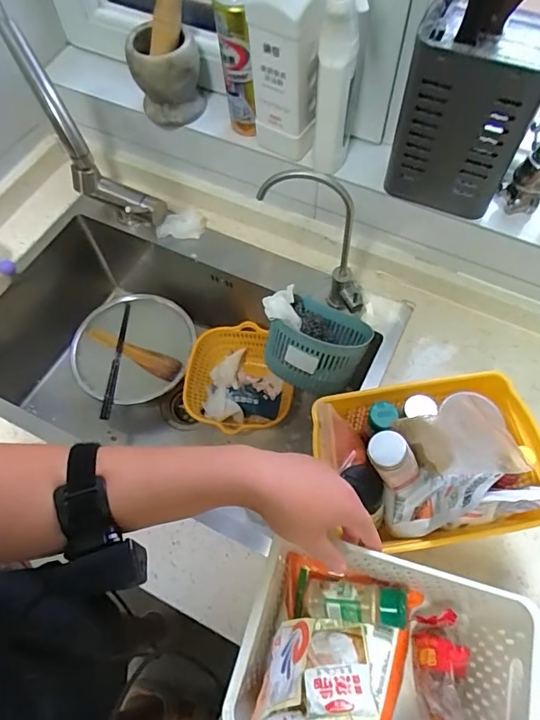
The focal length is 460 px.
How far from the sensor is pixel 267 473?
1.258 feet

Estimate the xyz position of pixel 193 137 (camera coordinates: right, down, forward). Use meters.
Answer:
(-0.124, -0.364, 0.768)

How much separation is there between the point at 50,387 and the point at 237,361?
377 millimetres

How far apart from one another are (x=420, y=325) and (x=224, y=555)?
0.451 m

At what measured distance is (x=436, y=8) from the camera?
501 millimetres

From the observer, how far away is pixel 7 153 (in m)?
0.825

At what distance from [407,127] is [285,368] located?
362mm

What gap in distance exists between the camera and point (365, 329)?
0.741 meters

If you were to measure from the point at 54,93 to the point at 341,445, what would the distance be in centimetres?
50.2

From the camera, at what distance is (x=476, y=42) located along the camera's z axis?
47.5 cm

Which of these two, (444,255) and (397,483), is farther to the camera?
(444,255)

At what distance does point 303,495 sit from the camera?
0.389 m

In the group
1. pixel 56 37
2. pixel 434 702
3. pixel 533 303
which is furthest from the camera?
pixel 56 37

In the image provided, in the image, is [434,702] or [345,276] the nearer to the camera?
[434,702]

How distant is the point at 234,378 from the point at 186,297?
0.212 meters

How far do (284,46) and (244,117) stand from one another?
0.146 m

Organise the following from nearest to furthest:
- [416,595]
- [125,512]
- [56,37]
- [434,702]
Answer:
1. [125,512]
2. [434,702]
3. [416,595]
4. [56,37]

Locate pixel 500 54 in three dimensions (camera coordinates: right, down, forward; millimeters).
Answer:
(234, -309, 466)

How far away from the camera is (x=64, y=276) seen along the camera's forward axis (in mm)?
1023

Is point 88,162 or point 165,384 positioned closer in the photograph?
point 88,162

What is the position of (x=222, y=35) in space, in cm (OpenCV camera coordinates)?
(-6.1, -42.2, 61.3)

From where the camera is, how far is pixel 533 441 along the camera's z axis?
554 mm

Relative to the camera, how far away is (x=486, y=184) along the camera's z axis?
1.909ft
